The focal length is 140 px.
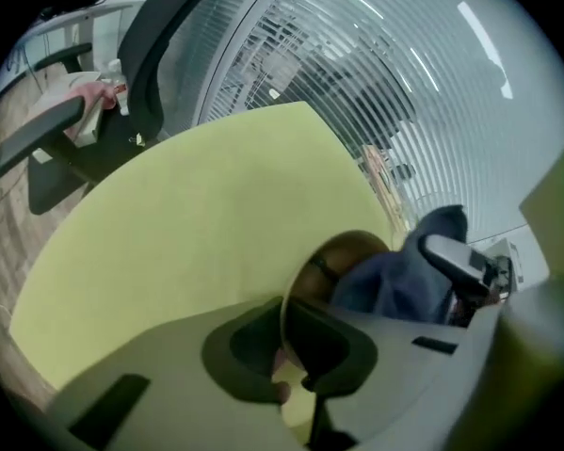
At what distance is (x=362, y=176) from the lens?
1.233ft

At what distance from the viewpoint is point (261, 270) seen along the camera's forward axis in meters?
0.120

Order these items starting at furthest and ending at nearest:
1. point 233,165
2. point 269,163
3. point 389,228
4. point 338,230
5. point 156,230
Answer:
point 389,228
point 338,230
point 269,163
point 233,165
point 156,230

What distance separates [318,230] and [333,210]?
60 millimetres

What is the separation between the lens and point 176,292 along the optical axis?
0.079m

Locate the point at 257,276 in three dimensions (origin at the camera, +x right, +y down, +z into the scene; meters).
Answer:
(-0.021, 0.044, 0.117)

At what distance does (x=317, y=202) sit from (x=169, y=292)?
0.195 m

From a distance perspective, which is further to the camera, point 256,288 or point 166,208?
point 256,288

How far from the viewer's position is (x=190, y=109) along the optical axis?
31.34 inches

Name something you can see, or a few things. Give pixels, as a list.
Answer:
- bowl (343,257)

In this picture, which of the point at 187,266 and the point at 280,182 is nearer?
the point at 187,266

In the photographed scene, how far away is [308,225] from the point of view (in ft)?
0.574

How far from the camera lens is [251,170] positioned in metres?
0.143

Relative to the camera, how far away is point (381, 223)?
1.244ft

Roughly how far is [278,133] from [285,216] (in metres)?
0.132

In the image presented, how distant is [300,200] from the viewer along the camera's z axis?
0.585ft

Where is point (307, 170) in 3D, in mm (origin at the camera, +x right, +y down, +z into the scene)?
(39, -84, 207)

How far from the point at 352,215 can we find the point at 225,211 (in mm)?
238
